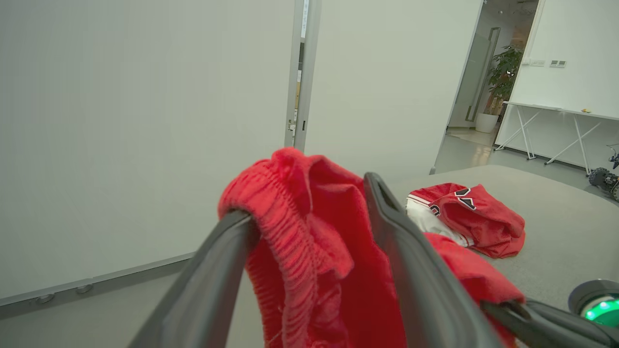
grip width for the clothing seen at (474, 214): 9.2 centimeters
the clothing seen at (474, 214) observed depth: 42.6 centimeters
